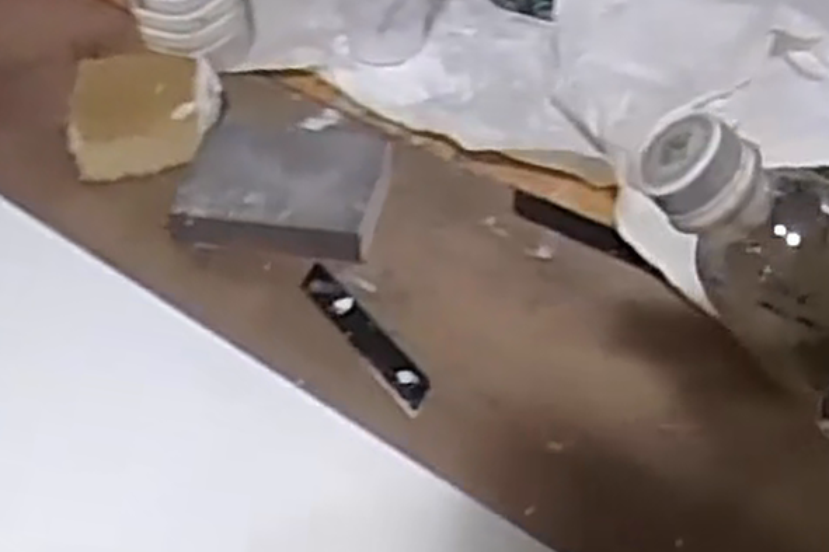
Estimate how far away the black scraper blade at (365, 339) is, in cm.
52.4
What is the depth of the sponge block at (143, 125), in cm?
60.5
